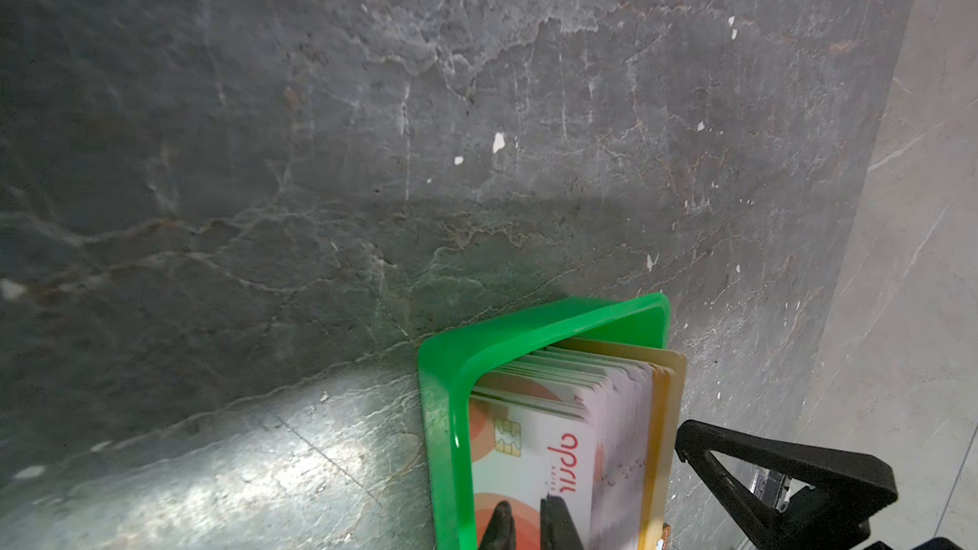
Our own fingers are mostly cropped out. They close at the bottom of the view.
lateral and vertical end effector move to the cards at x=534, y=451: Right: 0.2 centimetres and up: 0.4 centimetres
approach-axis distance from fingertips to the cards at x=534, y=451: 1.9 centimetres
